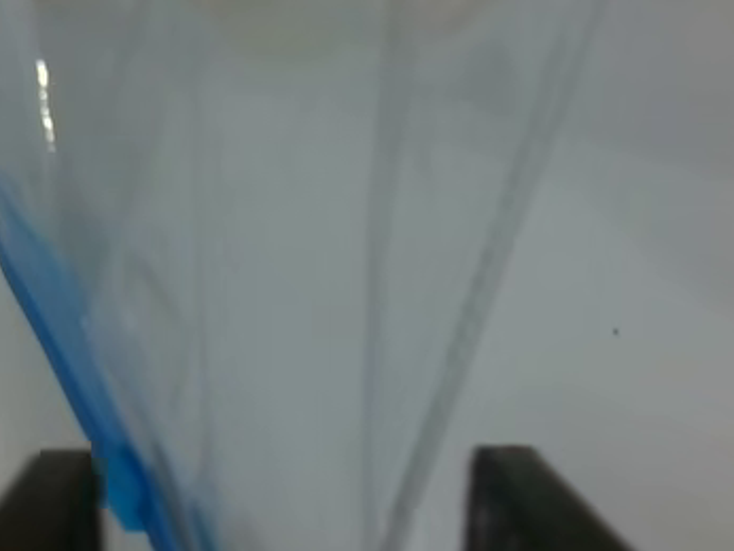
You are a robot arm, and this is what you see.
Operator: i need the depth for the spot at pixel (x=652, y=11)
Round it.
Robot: roughly 0.18m
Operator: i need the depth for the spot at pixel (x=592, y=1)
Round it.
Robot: roughly 0.19m
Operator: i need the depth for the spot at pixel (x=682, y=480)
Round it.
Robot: roughly 0.20m
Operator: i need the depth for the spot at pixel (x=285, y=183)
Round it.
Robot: roughly 0.28m
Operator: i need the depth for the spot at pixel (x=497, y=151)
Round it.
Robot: roughly 0.22m
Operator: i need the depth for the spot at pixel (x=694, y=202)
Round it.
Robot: roughly 0.18m
